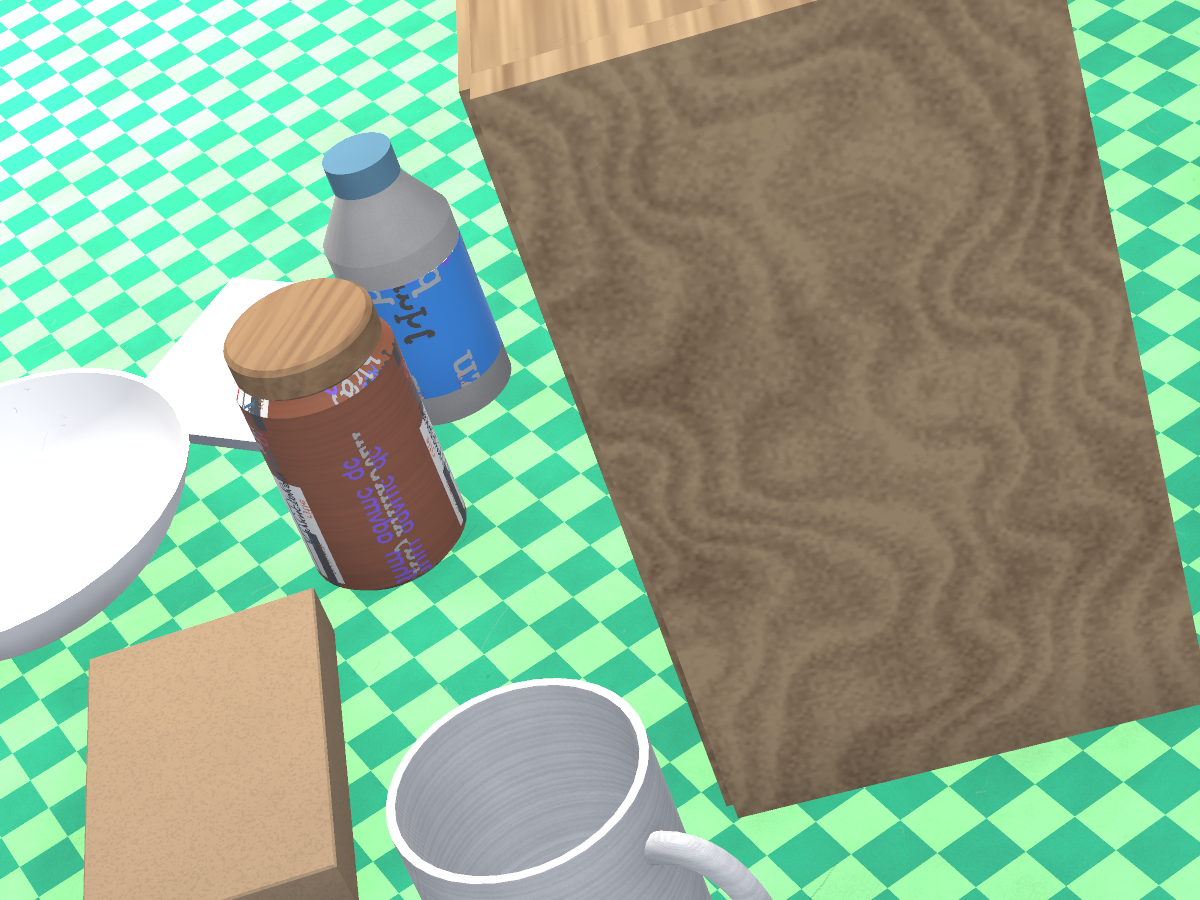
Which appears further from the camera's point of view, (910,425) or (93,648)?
(93,648)

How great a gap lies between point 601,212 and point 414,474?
299mm

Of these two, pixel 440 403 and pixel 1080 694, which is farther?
pixel 440 403

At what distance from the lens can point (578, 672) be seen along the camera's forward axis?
1004 mm

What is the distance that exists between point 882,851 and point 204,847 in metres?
0.244

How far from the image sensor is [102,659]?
1.051 m

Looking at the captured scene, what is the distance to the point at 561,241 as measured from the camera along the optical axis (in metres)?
0.773

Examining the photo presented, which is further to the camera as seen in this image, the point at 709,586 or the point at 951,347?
the point at 709,586

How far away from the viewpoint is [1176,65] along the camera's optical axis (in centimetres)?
120.2

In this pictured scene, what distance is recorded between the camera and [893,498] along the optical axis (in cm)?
83.9

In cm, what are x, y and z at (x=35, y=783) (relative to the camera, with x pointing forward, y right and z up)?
(104.5, -22.2, -13.1)

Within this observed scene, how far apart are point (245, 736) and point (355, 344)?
0.153 meters

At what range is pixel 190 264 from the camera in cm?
131.6

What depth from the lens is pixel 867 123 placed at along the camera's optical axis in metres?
0.755

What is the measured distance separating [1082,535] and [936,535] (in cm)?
4.7

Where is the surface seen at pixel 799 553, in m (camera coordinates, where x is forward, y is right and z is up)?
(0.851, 0.064, -0.033)

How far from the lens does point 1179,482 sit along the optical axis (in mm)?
990

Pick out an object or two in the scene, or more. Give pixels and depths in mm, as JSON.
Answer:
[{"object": "jar", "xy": [345, 434], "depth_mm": 1020}]
